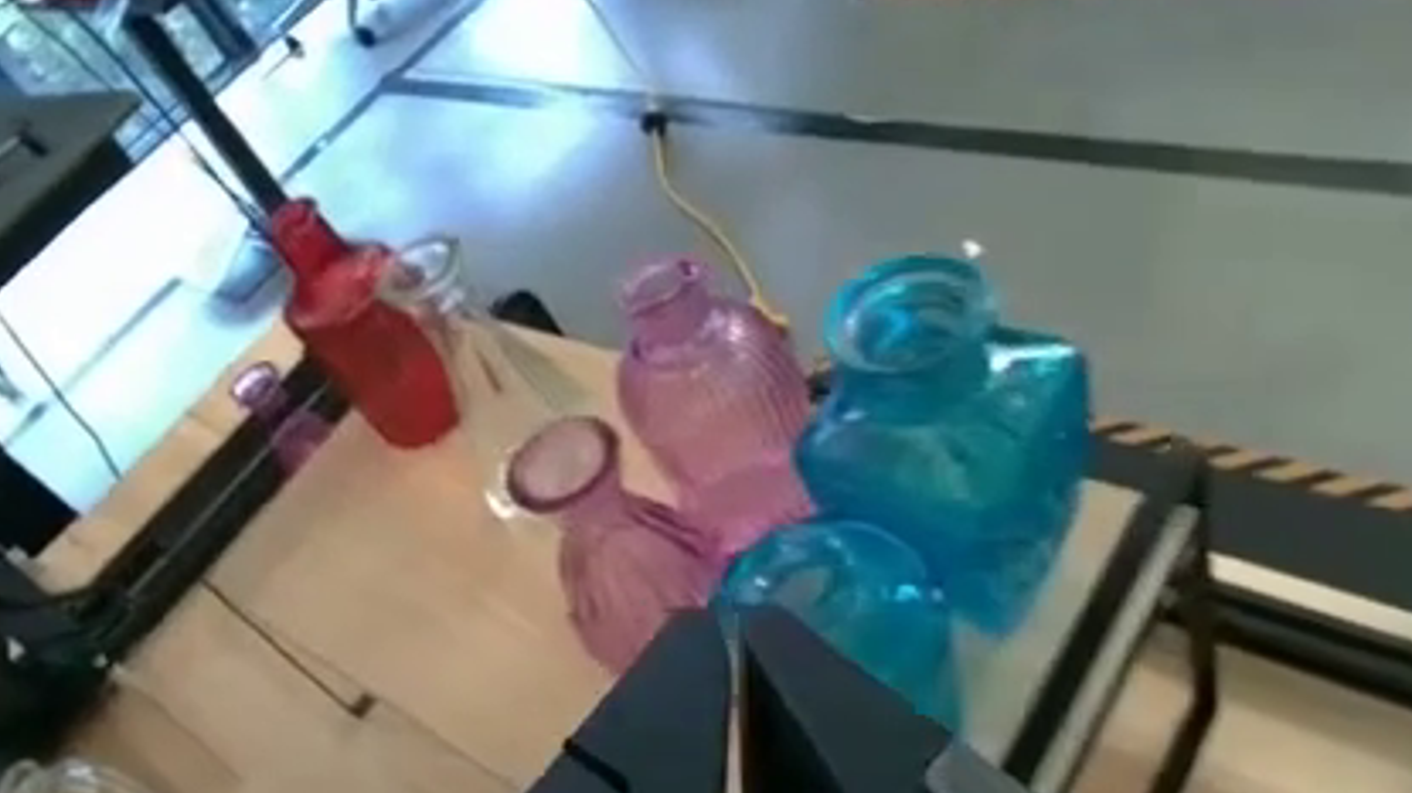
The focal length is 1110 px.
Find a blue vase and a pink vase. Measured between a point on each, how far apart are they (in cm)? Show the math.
Blue vase: at (944, 450), depth ≈ 30.1 cm
Pink vase: at (716, 393), depth ≈ 36.2 cm
Difference across the image ≈ 6.0 cm
Depth difference = 36.2 - 30.1 = 6.1 cm
Straight-line distance = √(difference across the image² + depth difference²) = √(6.0² + 6.1²) = 8.6 cm
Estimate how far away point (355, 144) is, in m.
3.265
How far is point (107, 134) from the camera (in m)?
1.086
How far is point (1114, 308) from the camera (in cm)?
174.1
